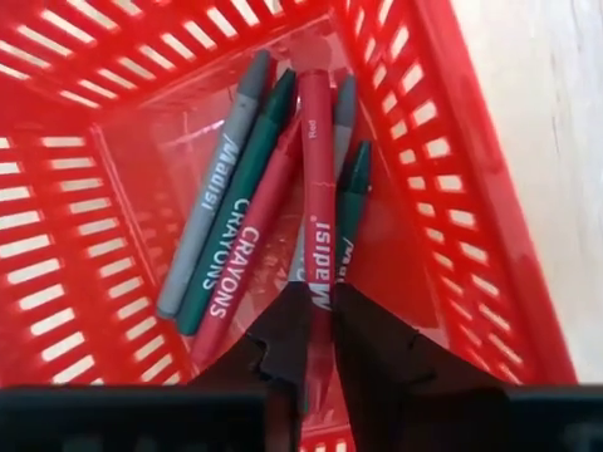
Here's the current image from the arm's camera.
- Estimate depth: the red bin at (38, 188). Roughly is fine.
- Approx. 4 in
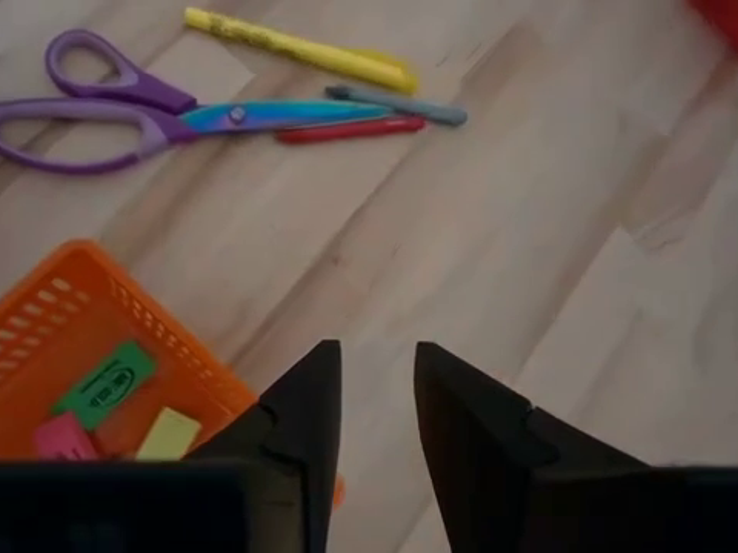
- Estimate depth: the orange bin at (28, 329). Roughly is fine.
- Approx. 8 in
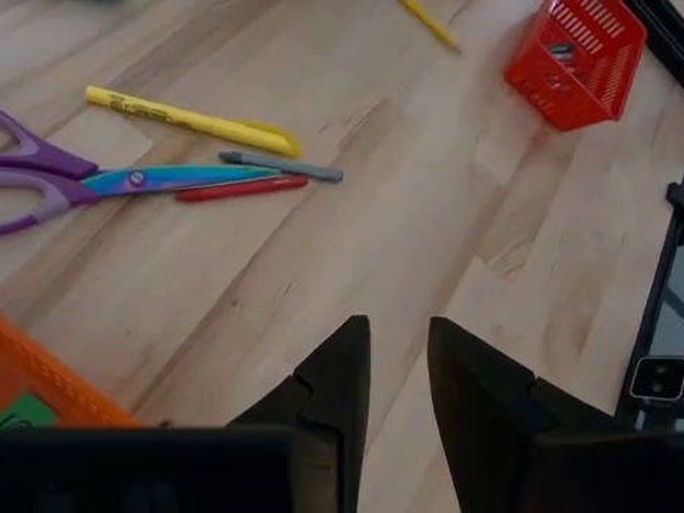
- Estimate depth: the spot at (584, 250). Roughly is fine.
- Approx. 17 in
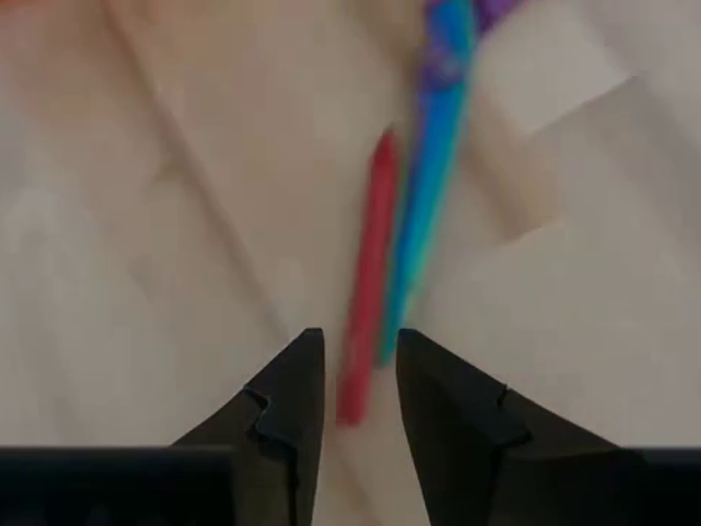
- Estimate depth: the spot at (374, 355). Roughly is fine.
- Approx. 5 in
